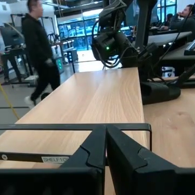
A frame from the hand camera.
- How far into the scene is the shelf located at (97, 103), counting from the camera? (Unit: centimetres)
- 31.1 centimeters.
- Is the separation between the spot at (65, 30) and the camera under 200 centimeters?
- No.
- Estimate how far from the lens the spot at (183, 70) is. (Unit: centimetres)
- 100.8 centimeters.
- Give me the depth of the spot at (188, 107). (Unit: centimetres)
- 58.1 centimeters.
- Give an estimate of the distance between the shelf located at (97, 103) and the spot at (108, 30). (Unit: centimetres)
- 33.3 centimeters.
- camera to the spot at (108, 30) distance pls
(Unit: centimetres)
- 55.8 centimeters.
